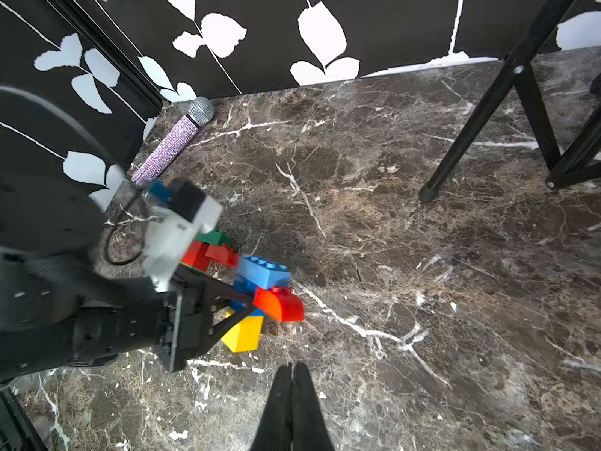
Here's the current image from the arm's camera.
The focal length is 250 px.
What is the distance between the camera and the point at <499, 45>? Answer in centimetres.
Approx. 37.7 centimetres
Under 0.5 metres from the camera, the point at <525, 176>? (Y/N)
Y
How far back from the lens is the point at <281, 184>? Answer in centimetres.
Approx. 42.3 centimetres
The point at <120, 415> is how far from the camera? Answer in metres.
Approx. 0.358 metres
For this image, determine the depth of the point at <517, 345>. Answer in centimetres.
Approx. 23.7 centimetres
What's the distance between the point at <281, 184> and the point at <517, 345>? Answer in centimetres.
Approx. 33.8 centimetres
